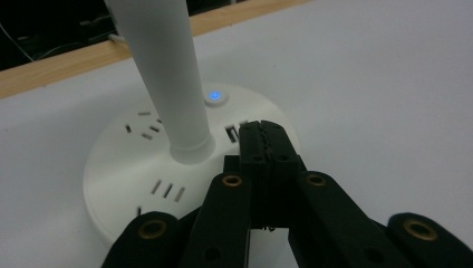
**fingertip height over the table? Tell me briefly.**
The drop is 40mm.

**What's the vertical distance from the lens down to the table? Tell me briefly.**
It's 132mm up.

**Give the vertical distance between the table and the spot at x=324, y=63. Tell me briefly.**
Its height is 0mm.

